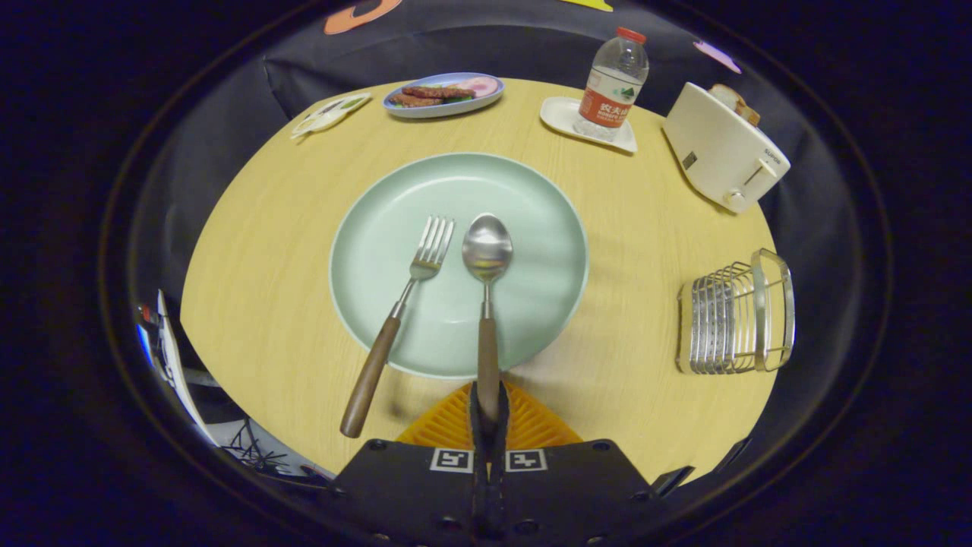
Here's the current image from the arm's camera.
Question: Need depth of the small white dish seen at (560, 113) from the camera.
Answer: Around 28.1 cm.

